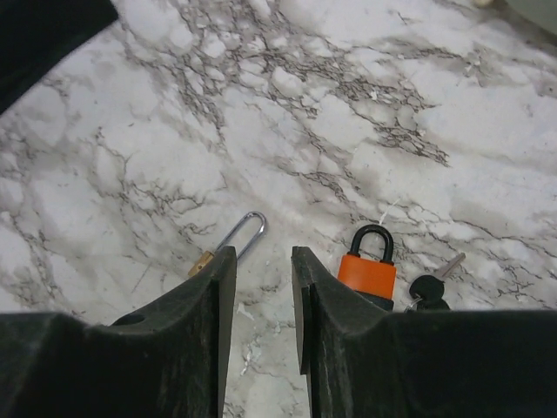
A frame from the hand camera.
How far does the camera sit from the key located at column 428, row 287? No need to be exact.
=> About 25 centimetres.
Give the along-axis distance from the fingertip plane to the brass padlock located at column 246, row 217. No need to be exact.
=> 11 centimetres along the approach axis.
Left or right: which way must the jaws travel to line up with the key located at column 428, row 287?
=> The answer is right.
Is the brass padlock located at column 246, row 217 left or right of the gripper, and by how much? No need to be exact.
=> It comes to 2 centimetres to the left.
